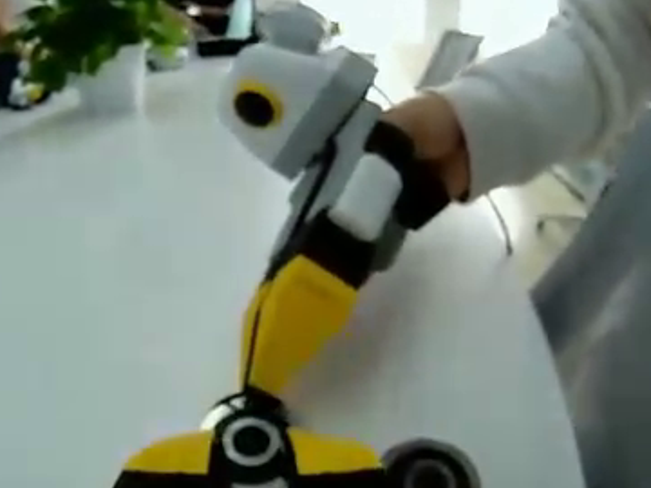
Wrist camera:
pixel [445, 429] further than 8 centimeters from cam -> Yes
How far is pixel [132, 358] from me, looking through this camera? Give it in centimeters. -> 16 centimeters
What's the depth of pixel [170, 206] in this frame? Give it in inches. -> 12 inches
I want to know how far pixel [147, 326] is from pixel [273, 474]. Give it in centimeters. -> 11 centimeters
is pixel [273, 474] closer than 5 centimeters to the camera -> No
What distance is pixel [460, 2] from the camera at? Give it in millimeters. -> 4280 millimeters
